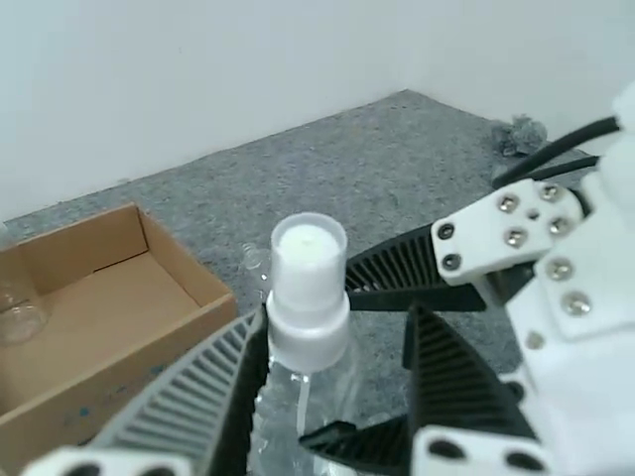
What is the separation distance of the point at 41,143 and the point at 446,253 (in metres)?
0.468

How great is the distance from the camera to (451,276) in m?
0.140

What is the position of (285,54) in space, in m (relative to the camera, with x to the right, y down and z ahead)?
(-0.042, -0.252, 0.603)

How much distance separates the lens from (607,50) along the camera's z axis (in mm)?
554

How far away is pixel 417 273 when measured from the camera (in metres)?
0.154

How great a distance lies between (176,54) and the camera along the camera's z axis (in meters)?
0.501

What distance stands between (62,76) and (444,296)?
1.501 feet

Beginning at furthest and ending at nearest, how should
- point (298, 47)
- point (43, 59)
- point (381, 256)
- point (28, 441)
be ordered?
point (298, 47)
point (43, 59)
point (28, 441)
point (381, 256)

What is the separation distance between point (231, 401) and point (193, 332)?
0.225m

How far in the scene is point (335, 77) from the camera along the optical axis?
681 millimetres

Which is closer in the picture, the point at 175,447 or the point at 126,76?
the point at 175,447

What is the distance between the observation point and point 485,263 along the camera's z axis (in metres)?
0.133

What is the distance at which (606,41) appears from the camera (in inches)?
21.67

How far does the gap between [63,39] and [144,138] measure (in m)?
0.130

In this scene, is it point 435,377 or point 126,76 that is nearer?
point 435,377

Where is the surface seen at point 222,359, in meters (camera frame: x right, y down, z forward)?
(-0.021, 0.026, 0.099)

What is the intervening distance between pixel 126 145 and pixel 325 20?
0.319 m

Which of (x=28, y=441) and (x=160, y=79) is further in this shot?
(x=160, y=79)

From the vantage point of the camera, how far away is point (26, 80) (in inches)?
17.00

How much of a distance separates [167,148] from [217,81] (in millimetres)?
103

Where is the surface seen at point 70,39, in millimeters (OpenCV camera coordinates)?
(-237, -195, 432)

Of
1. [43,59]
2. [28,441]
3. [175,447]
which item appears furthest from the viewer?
[43,59]

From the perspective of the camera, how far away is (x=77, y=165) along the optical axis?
49.4 centimetres
